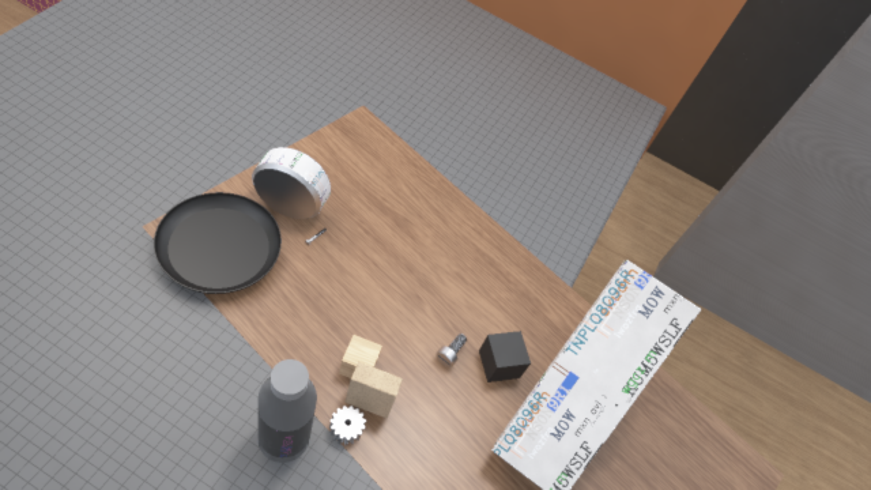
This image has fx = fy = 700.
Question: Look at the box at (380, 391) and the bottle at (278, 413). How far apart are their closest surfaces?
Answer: 43 millimeters

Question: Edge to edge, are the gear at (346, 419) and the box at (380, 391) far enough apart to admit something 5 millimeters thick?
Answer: yes

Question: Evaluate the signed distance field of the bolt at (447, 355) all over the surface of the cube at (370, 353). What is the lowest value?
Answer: 61 millimeters

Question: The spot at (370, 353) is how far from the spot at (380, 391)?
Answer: 57 millimeters

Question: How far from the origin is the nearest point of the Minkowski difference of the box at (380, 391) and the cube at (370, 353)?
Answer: 7 millimeters

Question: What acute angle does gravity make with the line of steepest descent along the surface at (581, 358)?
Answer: 49 degrees

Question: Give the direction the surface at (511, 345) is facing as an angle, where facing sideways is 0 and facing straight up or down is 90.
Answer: 90 degrees

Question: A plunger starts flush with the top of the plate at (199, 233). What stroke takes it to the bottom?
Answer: 13 millimeters

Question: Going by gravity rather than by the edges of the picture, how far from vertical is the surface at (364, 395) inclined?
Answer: 0 degrees

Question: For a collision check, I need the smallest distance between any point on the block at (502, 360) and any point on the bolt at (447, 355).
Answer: 16 millimeters

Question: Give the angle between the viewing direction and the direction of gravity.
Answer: 37 degrees

